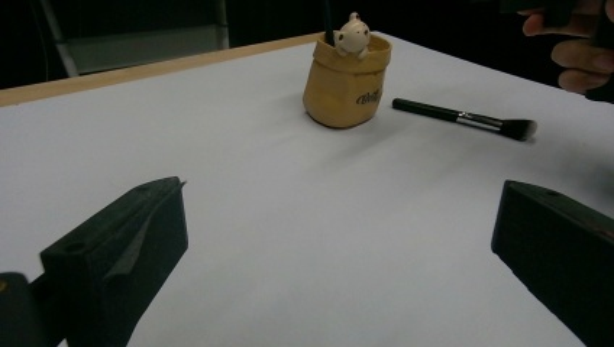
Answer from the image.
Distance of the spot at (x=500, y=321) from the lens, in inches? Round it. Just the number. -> 7
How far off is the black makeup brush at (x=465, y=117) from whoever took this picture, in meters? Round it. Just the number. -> 0.35
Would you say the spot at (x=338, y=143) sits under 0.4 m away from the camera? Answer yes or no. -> Yes
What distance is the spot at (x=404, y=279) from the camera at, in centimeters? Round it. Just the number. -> 19
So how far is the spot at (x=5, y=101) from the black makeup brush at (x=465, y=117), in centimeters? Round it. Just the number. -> 51
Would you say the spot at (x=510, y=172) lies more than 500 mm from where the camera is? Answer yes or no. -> No
